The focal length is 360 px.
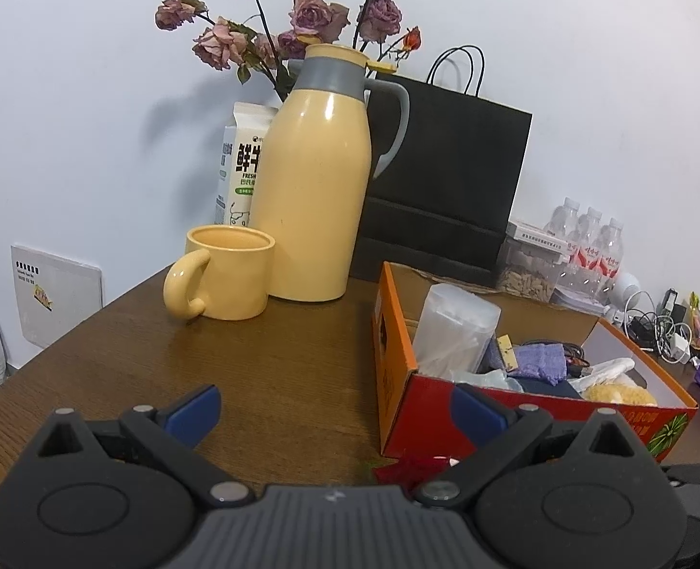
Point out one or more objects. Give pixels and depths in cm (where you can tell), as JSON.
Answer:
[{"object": "wooden table", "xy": [267, 352], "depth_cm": 31.4}, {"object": "rose", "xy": [411, 468]}, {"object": "black paper bag", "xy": [445, 178], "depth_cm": 51.8}, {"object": "yellow thermos jug", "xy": [315, 183], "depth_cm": 38.4}]

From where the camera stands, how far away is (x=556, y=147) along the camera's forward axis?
0.580 m

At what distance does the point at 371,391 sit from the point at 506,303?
228mm

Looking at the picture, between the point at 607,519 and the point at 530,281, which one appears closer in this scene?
the point at 607,519

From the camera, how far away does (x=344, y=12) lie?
0.372 meters

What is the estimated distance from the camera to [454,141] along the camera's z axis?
501 mm

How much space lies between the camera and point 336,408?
0.262 metres

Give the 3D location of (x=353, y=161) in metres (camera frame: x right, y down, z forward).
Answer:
(0.004, -0.139, 0.395)

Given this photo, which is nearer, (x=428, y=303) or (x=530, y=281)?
(x=428, y=303)

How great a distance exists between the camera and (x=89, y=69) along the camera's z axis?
57.1cm

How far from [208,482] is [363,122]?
1.361 ft

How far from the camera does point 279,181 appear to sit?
0.385 meters

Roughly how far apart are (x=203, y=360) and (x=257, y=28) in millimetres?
612

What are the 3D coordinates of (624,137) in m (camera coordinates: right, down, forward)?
(0.581, -0.315, 0.550)

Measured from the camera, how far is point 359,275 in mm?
564

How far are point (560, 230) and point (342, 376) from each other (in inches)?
20.90

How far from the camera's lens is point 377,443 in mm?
234

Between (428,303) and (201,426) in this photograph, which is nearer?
(201,426)
